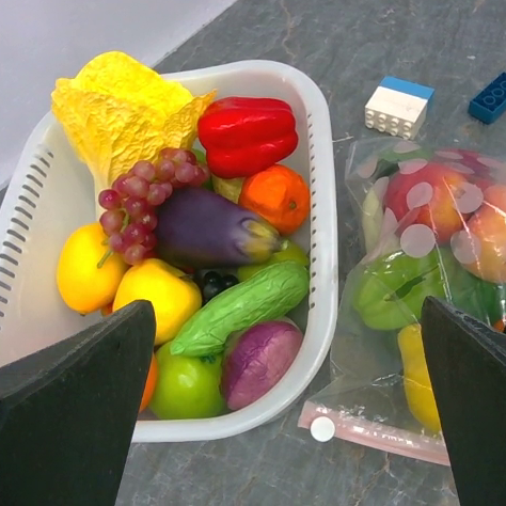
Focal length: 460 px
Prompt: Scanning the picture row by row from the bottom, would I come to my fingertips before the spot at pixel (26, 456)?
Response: Nope.

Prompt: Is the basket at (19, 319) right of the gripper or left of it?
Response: Left, as far as I can tell.

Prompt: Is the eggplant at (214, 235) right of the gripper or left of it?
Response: Left, as far as I can tell.

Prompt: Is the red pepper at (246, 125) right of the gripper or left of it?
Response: Left, as far as I can tell.

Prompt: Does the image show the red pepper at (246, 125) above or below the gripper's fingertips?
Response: The red pepper at (246, 125) appears above the gripper's fingertips in the image.

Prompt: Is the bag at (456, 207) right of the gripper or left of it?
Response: Right, as far as I can tell.

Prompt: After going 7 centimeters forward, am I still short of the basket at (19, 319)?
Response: yep

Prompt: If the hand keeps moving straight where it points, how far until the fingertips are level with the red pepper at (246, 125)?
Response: Roughly 269 millimeters ahead of the tips.

